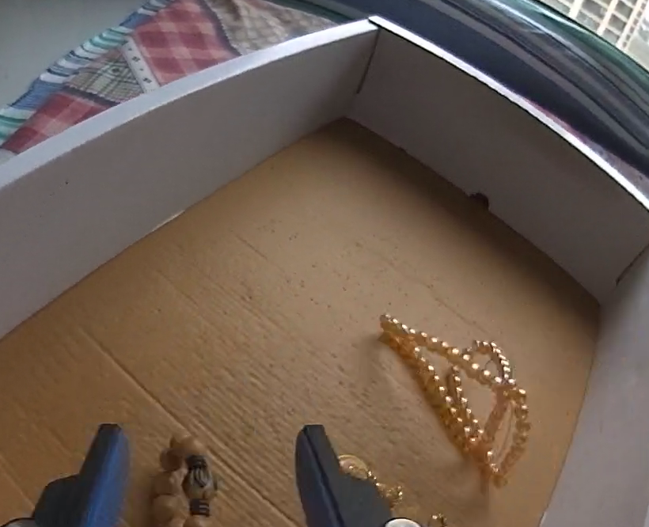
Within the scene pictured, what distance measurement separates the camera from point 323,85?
0.37 metres

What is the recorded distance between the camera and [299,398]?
9.71 inches

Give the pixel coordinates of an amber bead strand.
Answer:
[458, 396]

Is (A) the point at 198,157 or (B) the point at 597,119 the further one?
(B) the point at 597,119

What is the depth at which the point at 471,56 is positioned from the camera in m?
0.60

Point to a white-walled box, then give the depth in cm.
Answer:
(86,162), 19.8 cm

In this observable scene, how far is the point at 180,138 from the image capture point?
0.25 metres

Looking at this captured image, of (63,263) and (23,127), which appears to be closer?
(63,263)

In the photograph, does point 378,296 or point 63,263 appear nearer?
point 63,263

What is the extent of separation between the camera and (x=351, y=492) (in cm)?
8.6

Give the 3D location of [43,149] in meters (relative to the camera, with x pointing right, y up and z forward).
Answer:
(-0.116, 0.052, 0.180)

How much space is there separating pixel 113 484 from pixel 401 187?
1.128 ft

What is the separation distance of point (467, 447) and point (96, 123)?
0.26 metres

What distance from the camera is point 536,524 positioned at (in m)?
0.24

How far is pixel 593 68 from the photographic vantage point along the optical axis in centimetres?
57.7

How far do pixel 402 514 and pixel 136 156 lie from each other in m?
0.23

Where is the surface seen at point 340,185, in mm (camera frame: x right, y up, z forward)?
(14, 59, 372)

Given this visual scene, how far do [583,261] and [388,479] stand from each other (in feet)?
0.90

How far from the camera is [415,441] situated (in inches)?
9.86
